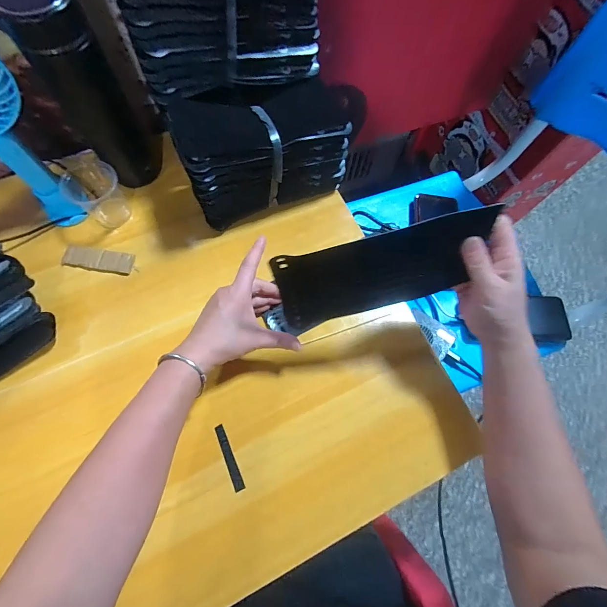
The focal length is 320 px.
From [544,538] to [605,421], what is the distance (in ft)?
3.319

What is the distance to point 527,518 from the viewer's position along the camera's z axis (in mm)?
296

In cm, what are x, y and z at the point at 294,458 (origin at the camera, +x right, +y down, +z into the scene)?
(-1.0, 17.3, 35.8)

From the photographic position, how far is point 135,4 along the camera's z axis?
0.311 meters

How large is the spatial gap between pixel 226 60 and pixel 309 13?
11.6cm

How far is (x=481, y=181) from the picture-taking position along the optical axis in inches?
25.41

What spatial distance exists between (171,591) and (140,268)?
1.158 feet

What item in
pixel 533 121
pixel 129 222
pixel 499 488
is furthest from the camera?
pixel 533 121

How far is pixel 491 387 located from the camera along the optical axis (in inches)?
12.78

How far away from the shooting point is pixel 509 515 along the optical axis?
1.013ft

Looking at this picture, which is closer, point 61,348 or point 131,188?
point 61,348

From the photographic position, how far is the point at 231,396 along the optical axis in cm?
37.7

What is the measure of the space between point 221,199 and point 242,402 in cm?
25.0

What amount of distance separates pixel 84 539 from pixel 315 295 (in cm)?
26.1

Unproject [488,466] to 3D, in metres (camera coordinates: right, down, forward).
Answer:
(0.191, 0.167, 0.329)

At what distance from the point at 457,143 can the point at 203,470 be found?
1147 millimetres

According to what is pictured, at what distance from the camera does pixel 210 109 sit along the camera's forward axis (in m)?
0.408

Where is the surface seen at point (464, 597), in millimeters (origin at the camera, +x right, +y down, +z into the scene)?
(413, 758, 821)

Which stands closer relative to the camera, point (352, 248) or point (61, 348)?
point (352, 248)

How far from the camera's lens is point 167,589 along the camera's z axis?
0.311m

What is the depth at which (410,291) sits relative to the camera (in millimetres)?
315

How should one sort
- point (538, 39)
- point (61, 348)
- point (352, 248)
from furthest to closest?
point (538, 39), point (61, 348), point (352, 248)

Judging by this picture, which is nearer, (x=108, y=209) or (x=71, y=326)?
(x=71, y=326)
